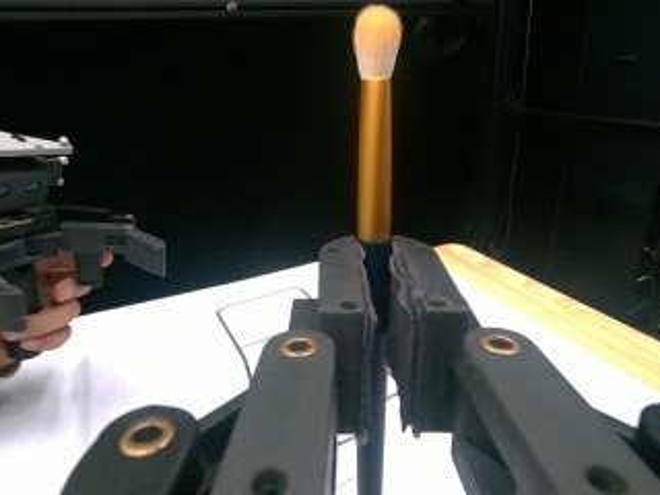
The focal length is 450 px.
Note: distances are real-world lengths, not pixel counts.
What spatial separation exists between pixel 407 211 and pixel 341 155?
31.7 centimetres

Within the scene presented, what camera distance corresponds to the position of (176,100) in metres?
1.076

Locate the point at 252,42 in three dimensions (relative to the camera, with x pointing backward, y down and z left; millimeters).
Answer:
(-1106, -507, 190)

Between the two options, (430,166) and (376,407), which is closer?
(376,407)

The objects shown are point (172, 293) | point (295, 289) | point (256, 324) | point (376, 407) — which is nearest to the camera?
point (376, 407)

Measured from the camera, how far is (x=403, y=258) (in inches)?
3.50

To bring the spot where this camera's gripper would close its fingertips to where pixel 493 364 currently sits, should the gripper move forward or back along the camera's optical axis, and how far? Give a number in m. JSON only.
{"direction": "back", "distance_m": 0.050}

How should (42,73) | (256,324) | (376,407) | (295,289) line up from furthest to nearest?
(42,73), (295,289), (256,324), (376,407)

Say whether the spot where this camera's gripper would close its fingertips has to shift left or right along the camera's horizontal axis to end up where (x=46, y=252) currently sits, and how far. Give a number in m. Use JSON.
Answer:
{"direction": "left", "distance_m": 0.209}

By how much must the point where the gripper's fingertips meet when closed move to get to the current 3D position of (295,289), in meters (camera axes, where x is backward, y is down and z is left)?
(-0.414, 0.043, 0.050)

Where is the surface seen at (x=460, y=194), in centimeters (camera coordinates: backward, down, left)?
(-155.9, -18.4, -45.8)

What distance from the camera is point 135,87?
1030mm

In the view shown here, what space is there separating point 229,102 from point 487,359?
1.166 meters

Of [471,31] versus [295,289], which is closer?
[295,289]

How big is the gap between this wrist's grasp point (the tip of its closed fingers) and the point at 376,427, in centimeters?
3.6

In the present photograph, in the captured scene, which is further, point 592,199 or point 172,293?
point 592,199

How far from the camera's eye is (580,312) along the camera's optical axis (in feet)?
1.607

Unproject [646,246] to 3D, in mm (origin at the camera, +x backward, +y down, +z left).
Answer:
(-1473, -3, -1057)

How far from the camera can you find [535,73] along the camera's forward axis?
1.351 metres

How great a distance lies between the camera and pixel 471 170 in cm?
150.4

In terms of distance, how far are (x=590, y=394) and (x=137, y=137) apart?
3.442 feet

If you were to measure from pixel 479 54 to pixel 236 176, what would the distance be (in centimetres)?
84.3

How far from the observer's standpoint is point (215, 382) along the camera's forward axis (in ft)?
1.253

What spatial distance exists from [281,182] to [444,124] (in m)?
0.576

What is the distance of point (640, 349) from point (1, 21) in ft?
3.864

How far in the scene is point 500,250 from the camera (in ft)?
5.188

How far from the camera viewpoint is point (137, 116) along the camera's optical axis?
1.054m
